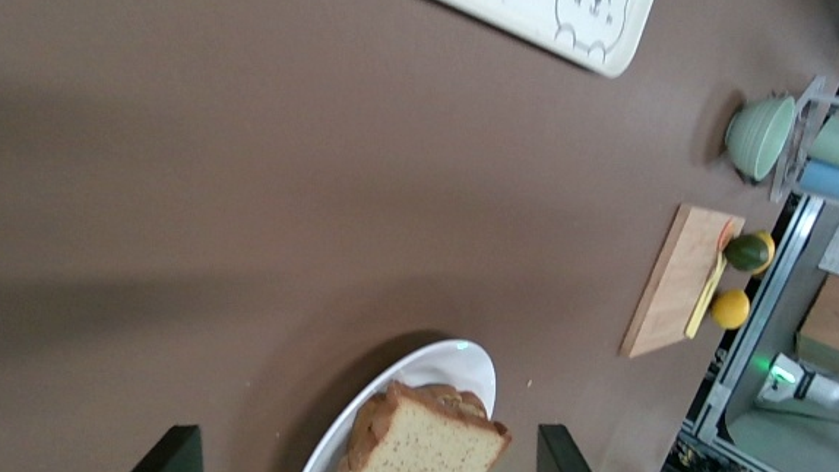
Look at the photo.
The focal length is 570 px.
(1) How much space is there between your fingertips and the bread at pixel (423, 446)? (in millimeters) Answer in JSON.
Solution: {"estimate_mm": 268}
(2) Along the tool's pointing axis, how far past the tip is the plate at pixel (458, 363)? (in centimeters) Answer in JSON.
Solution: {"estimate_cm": 29}
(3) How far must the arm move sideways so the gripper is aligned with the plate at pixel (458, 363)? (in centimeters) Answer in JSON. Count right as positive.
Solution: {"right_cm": 5}
